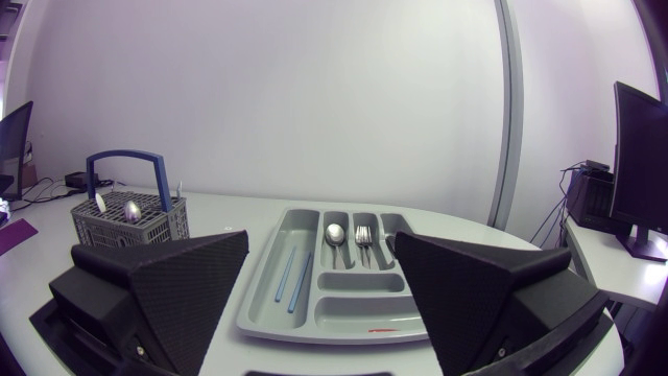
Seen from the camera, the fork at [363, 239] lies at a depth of 500 mm.
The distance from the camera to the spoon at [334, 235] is 501 mm.
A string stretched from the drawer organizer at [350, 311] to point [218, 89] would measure 774 mm.
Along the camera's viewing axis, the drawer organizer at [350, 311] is 282 mm out.
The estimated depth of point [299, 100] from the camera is 746 mm.
